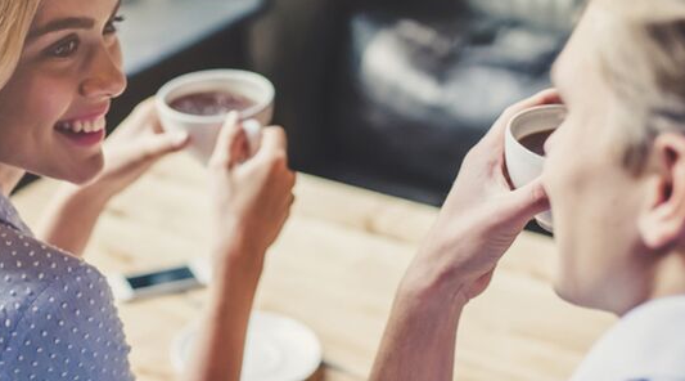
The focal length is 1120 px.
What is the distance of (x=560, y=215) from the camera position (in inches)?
21.2

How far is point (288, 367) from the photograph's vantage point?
1.16 meters

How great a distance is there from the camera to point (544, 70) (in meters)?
2.12

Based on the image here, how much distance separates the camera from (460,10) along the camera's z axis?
2545 mm

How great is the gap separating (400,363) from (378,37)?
1.80m

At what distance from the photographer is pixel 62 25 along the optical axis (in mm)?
747

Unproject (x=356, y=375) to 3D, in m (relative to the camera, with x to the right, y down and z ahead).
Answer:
(0.01, 0.19, 1.17)

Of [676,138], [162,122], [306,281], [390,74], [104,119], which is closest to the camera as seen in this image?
[676,138]

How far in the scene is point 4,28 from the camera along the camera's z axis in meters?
0.72

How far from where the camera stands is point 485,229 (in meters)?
0.67

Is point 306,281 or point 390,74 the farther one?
point 390,74

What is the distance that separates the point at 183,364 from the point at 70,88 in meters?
0.47

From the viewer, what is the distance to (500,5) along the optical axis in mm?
2613

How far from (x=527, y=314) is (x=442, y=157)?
1027 millimetres

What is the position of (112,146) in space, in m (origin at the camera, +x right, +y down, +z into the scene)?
(-0.23, -0.04, 1.11)

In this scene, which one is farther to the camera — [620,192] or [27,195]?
[27,195]

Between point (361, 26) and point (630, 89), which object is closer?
point (630, 89)

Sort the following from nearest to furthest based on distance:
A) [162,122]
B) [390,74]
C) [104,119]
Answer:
[104,119]
[162,122]
[390,74]

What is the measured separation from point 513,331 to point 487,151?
568 millimetres

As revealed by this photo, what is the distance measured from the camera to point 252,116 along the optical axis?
0.96 metres

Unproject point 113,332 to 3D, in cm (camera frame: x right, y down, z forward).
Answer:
(-18, 11, 86)

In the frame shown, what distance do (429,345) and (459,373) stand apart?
44cm

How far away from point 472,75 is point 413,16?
32 cm
